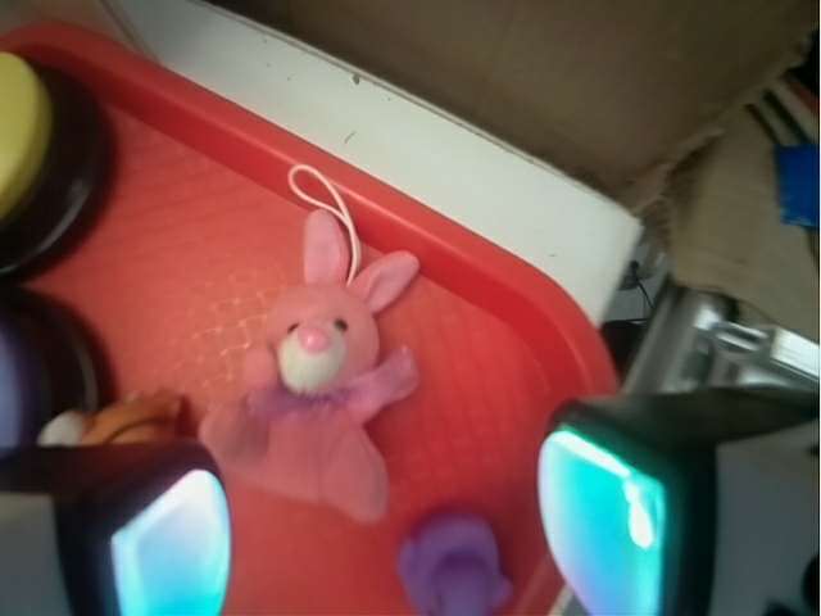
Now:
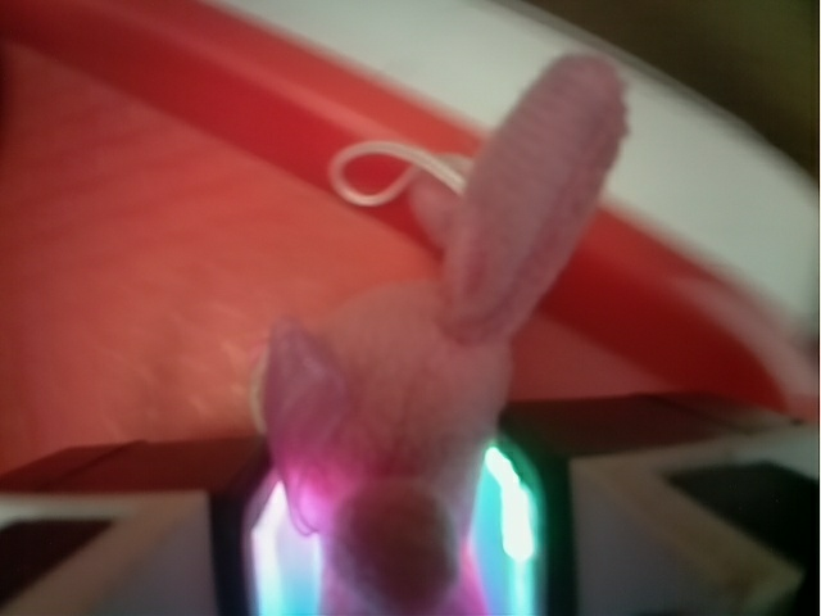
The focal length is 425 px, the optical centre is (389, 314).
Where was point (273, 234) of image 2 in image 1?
[259, 219]
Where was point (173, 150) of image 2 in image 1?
[203, 170]
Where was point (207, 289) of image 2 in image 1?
[222, 249]
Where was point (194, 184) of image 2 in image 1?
[215, 190]
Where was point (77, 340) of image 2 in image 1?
[149, 276]
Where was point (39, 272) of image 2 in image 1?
[126, 238]
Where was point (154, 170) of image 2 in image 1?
[192, 181]
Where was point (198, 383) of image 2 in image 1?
[217, 299]
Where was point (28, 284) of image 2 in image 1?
[119, 244]
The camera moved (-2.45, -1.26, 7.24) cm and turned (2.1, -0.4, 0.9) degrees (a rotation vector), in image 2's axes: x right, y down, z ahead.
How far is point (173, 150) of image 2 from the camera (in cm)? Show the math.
In image 1: (203, 170)
Lens distortion: small
Without the rotation = (203, 170) rotated by (-2.1, 0.4, -0.9) degrees = (207, 190)
Shift in y = 190 - 150 = 40 px
Pixels from centre = 190 - 314 = -124 px
Depth = (focal length × move down - pixels from centre × move ahead) / shift = (425 × (-1.26) - (-124) × 7.24) / 40 = (-535.5 - (-897.76)) / 40 = 362.26 / 40 = 9.1 cm
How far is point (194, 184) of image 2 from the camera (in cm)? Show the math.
In image 1: (215, 190)
Lens distortion: small
Without the rotation = (215, 190) rotated by (-2.1, 0.4, -0.9) degrees = (218, 210)
Shift in y = 210 - 184 = 26 px
Pixels from centre = 210 - 314 = -104 px
Depth = (focal length × move down - pixels from centre × move ahead) / shift = (425 × (-1.26) - (-104) × 7.24) / 26 = (-535.5 - (-752.96)) / 26 = 217.46 / 26 = 8.4 cm
